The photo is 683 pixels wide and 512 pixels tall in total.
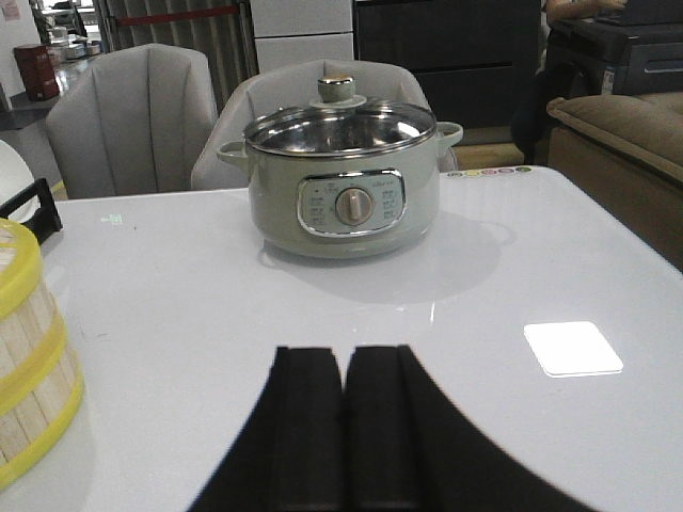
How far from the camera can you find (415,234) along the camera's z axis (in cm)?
63.0

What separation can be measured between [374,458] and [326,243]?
0.52 metres

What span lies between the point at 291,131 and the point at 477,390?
37.7cm

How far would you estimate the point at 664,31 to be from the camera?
1684 mm

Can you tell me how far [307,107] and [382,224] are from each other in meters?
0.18

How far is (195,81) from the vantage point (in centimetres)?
142.3

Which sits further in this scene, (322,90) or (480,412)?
(322,90)

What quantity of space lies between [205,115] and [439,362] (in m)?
1.11

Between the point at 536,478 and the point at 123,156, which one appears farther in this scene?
the point at 123,156

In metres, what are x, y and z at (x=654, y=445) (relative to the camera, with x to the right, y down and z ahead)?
(0.223, 0.142, 0.372)

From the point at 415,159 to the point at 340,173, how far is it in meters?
0.09

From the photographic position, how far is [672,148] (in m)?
1.17

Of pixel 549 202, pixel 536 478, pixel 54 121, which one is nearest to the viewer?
pixel 536 478

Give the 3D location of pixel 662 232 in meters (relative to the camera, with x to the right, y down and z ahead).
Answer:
(0.717, -0.026, 1.174)

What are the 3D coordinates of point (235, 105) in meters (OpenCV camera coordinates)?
(-0.197, -0.266, 1.012)

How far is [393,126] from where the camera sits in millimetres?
632

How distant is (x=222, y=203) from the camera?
0.84 meters

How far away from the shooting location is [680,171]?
1119mm

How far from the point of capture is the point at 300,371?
106 millimetres

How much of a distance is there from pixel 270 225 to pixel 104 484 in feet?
1.09

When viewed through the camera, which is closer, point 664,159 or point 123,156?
point 664,159

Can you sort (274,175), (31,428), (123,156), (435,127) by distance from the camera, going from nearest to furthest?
1. (31,428)
2. (274,175)
3. (435,127)
4. (123,156)

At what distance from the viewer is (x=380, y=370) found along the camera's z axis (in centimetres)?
10.8
